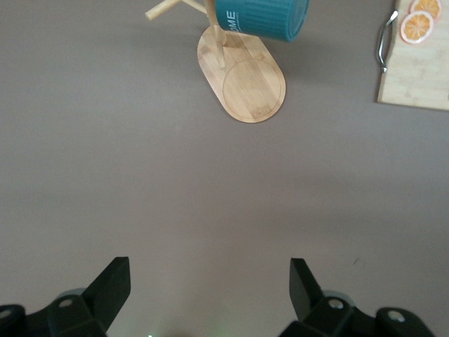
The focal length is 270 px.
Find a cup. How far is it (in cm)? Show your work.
Pixel: (261, 17)
Edge pixels: (217, 21), (304, 21)
Size in the image = 304 - 217 = 87 px
Actual size: about 11.5 cm
Distance = focal length * actual size / size in the image = 270 * 11.5 / 87 = 35.7 cm
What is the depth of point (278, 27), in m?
0.326
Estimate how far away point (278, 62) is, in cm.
56.1
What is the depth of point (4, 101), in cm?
58.8
